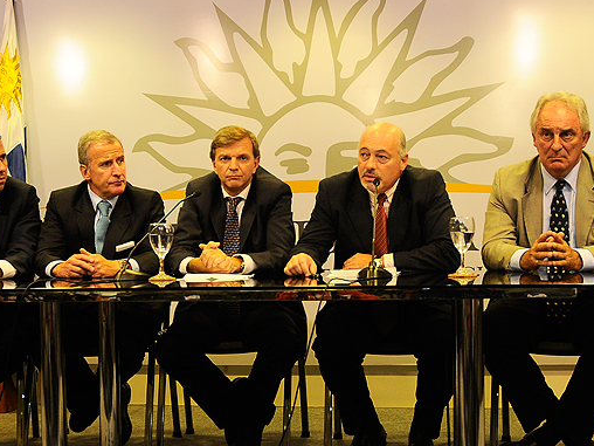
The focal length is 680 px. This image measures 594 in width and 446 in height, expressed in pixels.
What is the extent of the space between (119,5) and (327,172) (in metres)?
1.62

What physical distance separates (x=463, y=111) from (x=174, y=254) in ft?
6.33

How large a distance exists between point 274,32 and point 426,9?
0.88 metres

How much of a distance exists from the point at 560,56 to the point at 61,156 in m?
2.97

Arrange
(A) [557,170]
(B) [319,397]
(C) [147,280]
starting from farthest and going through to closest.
1. (B) [319,397]
2. (A) [557,170]
3. (C) [147,280]

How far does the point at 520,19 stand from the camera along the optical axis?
12.8ft

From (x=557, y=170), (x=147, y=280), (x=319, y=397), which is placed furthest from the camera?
(x=319, y=397)

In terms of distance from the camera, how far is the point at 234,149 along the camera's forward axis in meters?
3.12

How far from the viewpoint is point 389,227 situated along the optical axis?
302cm

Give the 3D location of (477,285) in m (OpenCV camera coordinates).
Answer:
(0.53, 0.18, 2.01)

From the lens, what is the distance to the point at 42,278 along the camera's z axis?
9.27 ft

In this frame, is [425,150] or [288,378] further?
[425,150]

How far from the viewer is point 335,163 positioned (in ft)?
13.1

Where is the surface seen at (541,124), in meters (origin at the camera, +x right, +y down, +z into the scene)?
(1.03, -0.41, 2.91)

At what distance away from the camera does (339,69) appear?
13.1 feet

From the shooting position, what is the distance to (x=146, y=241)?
3.14 meters

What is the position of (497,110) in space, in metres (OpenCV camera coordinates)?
(1.14, -0.64, 3.92)

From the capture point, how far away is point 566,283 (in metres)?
2.01

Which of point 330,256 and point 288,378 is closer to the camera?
point 288,378

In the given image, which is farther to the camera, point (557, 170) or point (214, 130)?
point (214, 130)

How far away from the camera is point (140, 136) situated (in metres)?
4.09

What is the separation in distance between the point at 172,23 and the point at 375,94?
1.29m

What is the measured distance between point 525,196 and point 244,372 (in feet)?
6.24
